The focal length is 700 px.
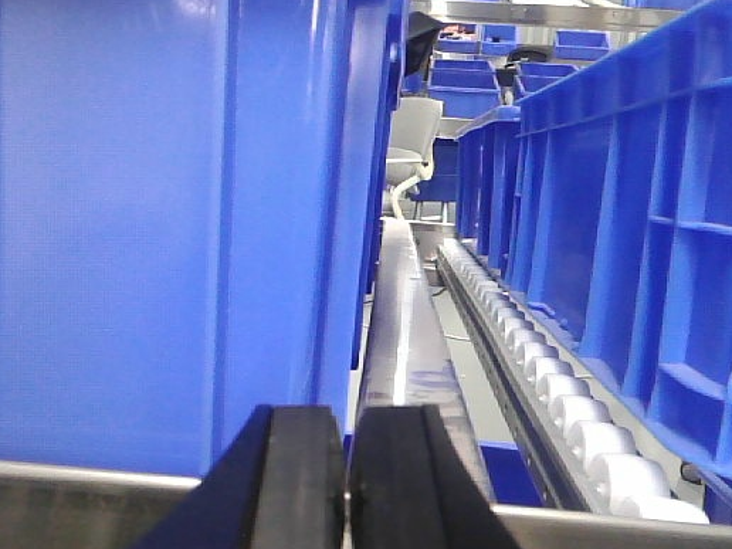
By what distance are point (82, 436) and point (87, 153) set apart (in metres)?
0.088

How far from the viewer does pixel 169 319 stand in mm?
205

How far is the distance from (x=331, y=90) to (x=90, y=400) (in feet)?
0.389

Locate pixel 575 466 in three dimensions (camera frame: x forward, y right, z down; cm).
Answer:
(33.5, 9.7, 8.9)

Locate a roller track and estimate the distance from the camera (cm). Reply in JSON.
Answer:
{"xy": [536, 363], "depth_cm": 45.8}

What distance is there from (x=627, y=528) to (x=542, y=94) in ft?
1.258

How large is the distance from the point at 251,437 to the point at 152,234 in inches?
4.51

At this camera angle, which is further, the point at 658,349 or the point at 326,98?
the point at 658,349

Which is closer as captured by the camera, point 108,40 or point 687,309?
point 108,40

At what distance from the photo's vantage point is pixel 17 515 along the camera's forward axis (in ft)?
0.679

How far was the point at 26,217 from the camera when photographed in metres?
0.197

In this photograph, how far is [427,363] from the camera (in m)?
0.364

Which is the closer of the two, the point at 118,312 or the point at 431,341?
the point at 118,312

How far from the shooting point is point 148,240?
19.9 centimetres

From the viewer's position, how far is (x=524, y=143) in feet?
1.931

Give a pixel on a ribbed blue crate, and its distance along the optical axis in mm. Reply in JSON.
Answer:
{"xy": [664, 223], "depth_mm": 281}

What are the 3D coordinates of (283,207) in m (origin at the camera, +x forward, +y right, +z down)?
(0.199, -0.024, -0.019)

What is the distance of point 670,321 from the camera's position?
27.5cm

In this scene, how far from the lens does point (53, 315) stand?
204mm
